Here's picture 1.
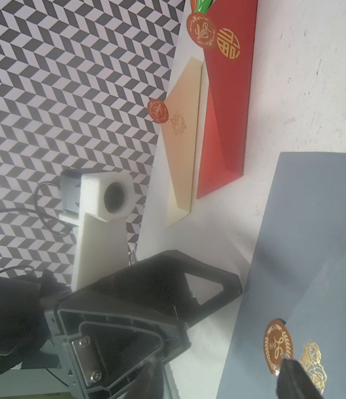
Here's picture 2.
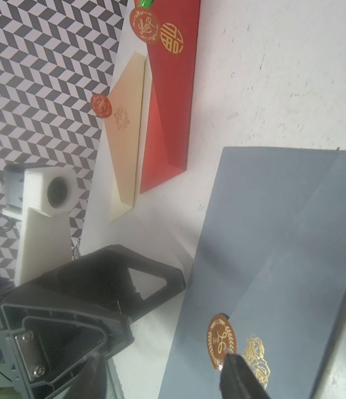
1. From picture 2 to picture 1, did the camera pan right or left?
left
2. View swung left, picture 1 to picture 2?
no
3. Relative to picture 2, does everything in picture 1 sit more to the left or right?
right
